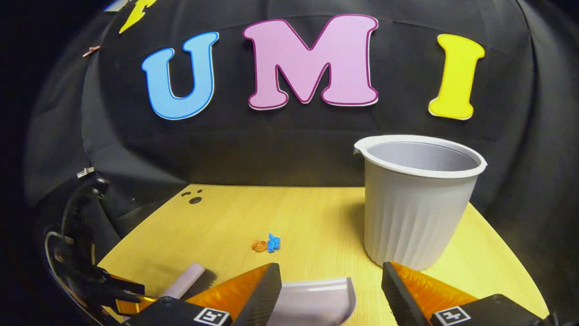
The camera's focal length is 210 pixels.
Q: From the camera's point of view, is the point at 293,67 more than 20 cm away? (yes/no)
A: yes
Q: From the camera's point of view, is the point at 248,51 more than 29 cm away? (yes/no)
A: yes
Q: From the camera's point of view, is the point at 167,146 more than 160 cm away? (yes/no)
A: no
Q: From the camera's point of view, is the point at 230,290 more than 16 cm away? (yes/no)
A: no
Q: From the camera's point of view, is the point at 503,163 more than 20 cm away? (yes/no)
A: yes
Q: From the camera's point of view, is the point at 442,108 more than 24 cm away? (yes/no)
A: yes
